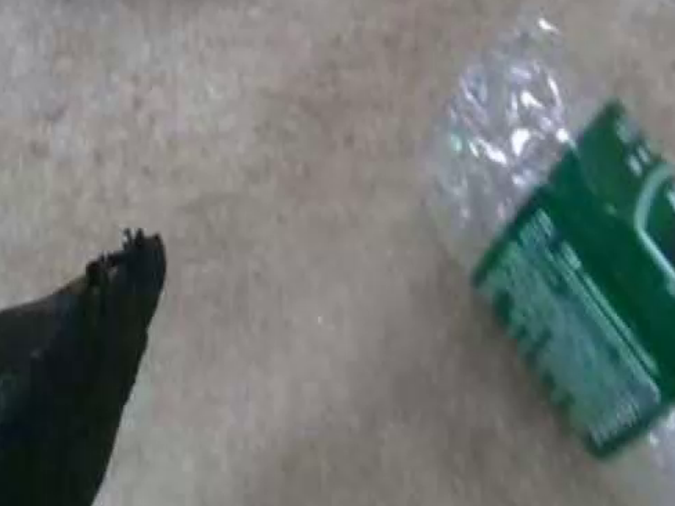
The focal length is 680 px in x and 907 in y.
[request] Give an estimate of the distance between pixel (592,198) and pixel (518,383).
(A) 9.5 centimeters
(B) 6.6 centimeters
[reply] (B)
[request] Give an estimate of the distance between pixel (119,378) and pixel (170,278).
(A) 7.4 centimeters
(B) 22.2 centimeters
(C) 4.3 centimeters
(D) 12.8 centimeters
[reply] (D)
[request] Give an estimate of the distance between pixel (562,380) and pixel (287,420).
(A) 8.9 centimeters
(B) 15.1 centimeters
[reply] (A)
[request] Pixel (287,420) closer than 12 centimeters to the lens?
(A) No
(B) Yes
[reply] (A)
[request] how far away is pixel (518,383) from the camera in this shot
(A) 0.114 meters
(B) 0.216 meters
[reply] (B)
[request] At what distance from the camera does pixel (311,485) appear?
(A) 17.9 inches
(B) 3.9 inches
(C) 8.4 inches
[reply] (C)
